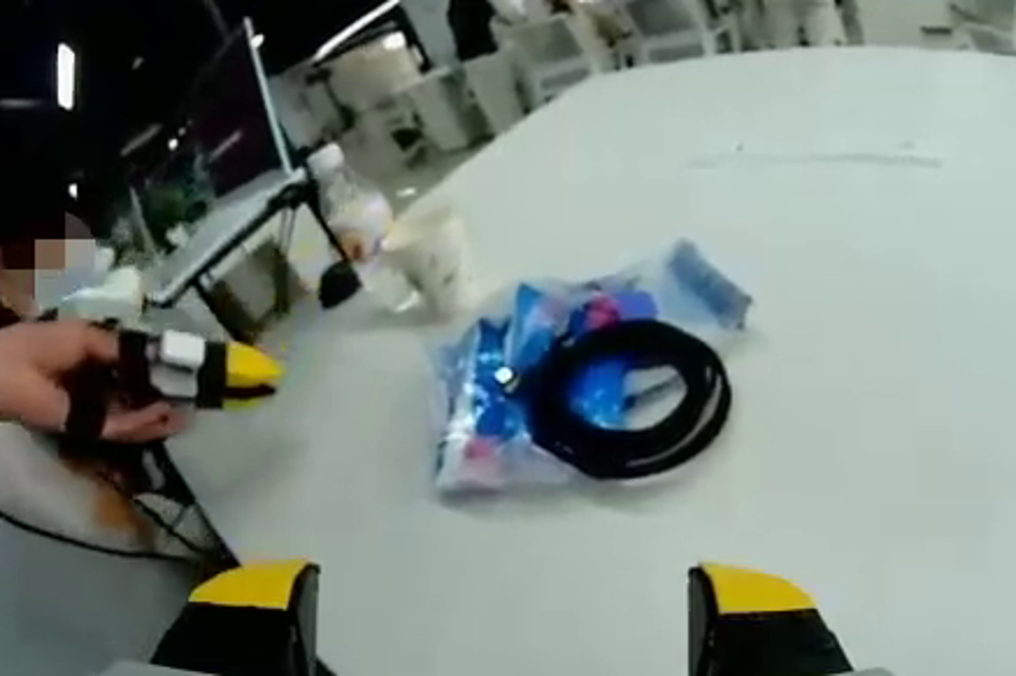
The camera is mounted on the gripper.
Wider than 9cm? I mean the cup. Format: JSON
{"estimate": false}
What is the depth value of the bottle, in cm? Format: JSON
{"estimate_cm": 42.5}
Distance, the bottle at 356,207 to the cup at 424,245, in cm? Format: JSON
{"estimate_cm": 8.5}
